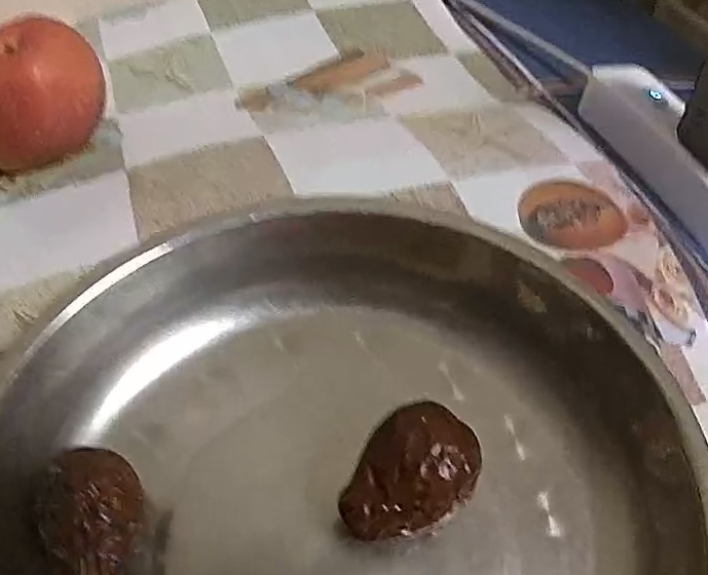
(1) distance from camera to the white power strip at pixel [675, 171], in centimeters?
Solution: Around 28.0 cm.
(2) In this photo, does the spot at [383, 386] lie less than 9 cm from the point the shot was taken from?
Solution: No.
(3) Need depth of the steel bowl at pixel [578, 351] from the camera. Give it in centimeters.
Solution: Around 20.3 cm.
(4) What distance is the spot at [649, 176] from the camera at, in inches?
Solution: Around 11.7 in.
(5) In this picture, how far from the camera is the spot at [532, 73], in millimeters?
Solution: Around 357 mm.
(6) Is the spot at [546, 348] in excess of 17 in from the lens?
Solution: No.
